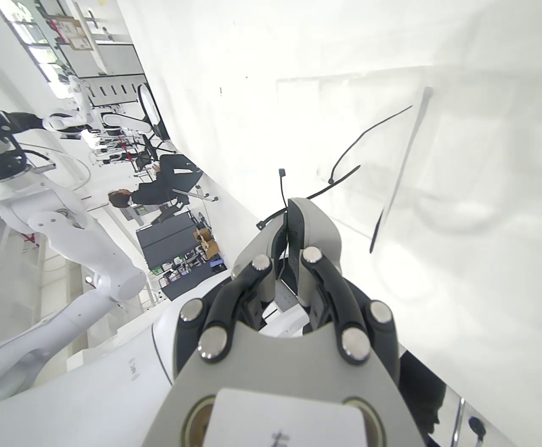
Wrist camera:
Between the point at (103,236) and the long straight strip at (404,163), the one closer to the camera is the long straight strip at (404,163).
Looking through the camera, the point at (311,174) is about 20.3 cm away.
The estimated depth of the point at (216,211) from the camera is 338.0 cm.
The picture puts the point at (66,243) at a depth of 43.3 cm.
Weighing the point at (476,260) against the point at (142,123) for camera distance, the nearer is the point at (476,260).
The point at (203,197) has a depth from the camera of 312.1 cm.
